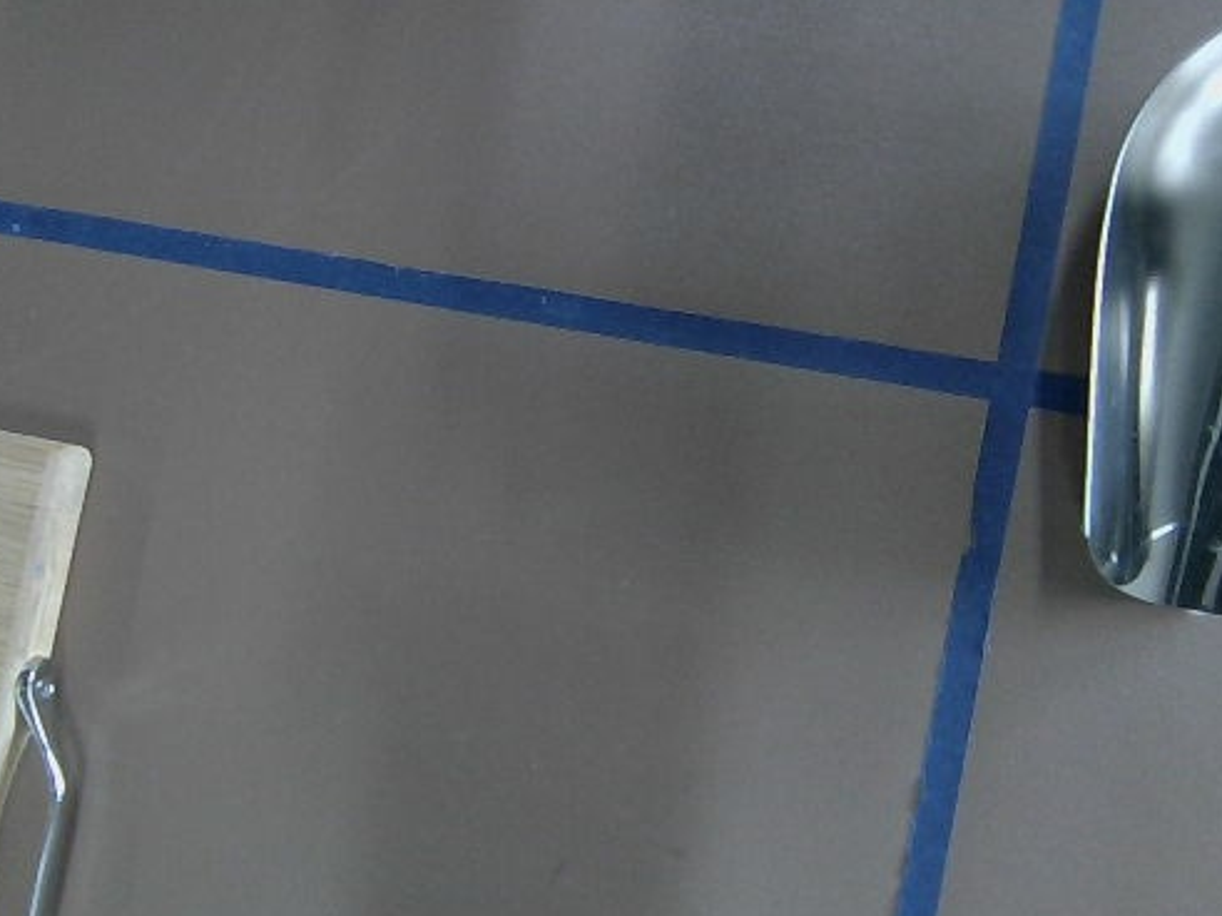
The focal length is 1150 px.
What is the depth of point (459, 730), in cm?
31.9
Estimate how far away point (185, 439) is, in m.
0.335
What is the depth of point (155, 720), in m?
0.332
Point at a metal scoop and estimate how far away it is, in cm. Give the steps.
Location: (1203, 357)
Opposite edges: (1200, 48), (1200, 608)
Apparent span = 608 - 48 = 560 px
Real span ≈ 13.5 cm
Depth = focal length · real span / apparent span = 1150 · 13.5 / 560 = 27.7 cm
